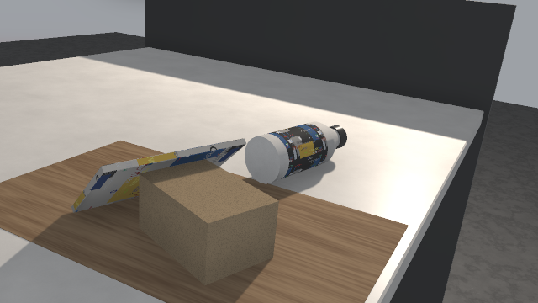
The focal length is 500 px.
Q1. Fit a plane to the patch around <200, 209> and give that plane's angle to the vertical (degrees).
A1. 90

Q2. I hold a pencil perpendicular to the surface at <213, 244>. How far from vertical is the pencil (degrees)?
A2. 90

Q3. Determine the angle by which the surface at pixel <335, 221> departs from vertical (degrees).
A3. 90

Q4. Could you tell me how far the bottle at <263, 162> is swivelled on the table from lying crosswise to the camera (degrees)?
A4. 47

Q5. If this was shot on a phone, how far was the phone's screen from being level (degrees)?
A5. 70

